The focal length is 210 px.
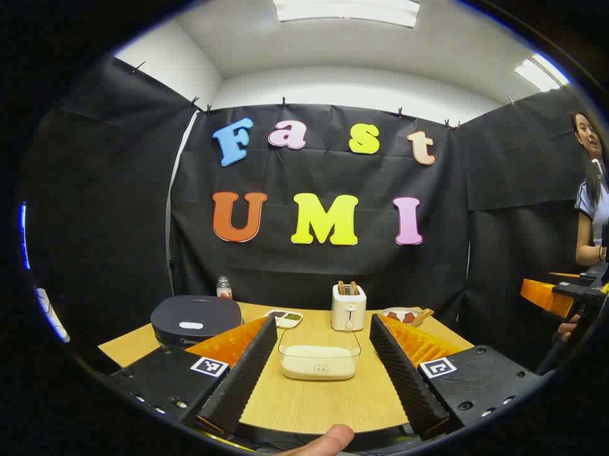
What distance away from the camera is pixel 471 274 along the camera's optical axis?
762 mm

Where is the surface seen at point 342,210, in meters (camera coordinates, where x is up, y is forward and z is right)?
(0.100, 0.998, 0.188)

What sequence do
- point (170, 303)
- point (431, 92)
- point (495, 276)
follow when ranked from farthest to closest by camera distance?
point (431, 92) > point (495, 276) > point (170, 303)

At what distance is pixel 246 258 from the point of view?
39.18 inches

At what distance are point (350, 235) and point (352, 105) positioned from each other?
95.1 centimetres

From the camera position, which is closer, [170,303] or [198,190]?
[170,303]

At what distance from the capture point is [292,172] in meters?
1.038

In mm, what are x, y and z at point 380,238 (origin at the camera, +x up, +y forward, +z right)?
(-60, 962, 381)

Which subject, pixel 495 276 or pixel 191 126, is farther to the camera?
pixel 191 126

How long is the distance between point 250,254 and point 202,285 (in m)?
0.372

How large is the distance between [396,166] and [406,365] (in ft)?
3.600

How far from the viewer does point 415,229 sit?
3.035 ft

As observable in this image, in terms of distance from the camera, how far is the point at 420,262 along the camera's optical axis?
2.940 feet

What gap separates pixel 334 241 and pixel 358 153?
0.554m

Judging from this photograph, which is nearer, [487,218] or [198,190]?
[487,218]

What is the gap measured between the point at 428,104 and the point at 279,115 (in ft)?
3.386

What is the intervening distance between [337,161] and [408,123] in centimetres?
56.9

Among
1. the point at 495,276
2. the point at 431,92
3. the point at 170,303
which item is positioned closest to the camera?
the point at 170,303

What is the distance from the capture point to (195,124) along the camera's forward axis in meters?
1.046

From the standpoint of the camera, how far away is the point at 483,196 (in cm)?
75.4

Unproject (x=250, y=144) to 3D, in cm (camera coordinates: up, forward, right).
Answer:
(54.7, 106.7, -32.7)

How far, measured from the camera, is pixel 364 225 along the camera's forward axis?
0.977 metres

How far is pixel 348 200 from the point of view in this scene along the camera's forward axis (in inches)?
39.28
